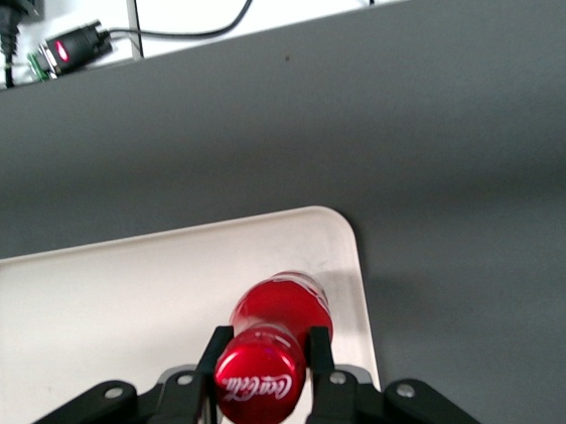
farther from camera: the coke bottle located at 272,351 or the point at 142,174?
point at 142,174

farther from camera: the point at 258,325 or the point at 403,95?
point at 403,95

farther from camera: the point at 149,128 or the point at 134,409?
point at 149,128

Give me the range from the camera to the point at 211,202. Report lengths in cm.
36.4

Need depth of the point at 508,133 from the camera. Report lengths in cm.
32.8

